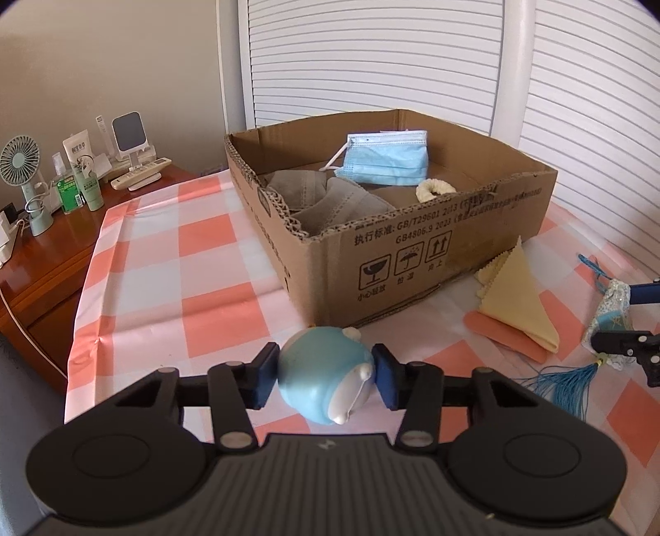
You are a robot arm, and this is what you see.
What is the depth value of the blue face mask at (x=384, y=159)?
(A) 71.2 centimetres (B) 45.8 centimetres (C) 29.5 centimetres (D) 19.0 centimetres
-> (C) 29.5 centimetres
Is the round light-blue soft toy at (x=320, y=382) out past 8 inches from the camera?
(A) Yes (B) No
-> (B) No
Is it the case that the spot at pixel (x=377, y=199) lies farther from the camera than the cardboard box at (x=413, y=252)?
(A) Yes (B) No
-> (A) Yes
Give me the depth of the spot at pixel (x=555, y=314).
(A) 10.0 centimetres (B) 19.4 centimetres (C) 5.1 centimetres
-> (B) 19.4 centimetres
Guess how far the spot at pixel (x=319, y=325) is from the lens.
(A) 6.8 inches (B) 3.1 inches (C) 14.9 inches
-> (A) 6.8 inches
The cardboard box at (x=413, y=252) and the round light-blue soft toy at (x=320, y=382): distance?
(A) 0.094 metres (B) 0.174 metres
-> (A) 0.094 metres
